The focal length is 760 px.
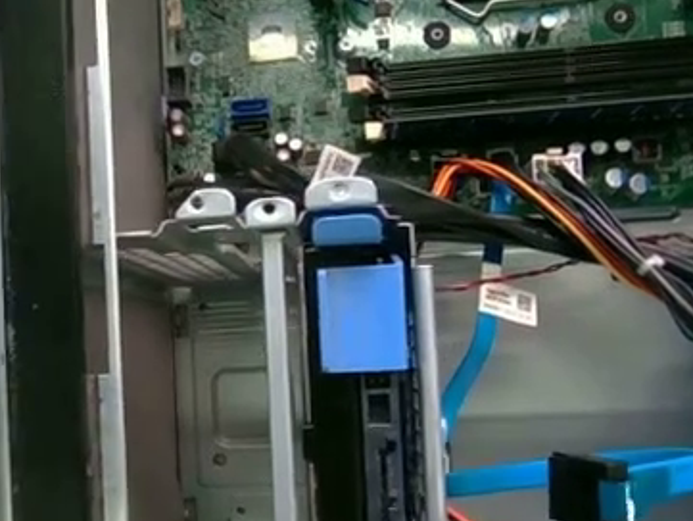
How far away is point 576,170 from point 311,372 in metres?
0.166

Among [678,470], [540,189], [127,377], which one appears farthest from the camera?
[540,189]

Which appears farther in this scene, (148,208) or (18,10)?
(148,208)

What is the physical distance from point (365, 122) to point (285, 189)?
6.1 centimetres

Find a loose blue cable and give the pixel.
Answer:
(634, 483)

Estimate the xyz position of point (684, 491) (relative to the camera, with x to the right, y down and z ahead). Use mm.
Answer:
(72, 50, 169)

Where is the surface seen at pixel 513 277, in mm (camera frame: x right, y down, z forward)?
(59, 7, 282)

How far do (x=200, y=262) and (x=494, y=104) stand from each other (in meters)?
0.148

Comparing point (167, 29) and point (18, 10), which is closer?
point (18, 10)

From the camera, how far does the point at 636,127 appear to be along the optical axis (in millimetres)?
333

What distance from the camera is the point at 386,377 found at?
193mm

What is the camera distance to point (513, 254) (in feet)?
0.954

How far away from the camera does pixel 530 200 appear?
286 millimetres

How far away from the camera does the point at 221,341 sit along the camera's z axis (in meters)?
0.341

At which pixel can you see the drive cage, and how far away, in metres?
(283, 435), 0.188 metres

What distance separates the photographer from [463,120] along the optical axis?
310mm

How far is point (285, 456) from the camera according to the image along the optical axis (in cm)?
18.8

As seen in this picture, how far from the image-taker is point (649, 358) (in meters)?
0.344

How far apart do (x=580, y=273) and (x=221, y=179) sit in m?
0.161

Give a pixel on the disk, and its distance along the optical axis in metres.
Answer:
[359, 320], 0.189 metres
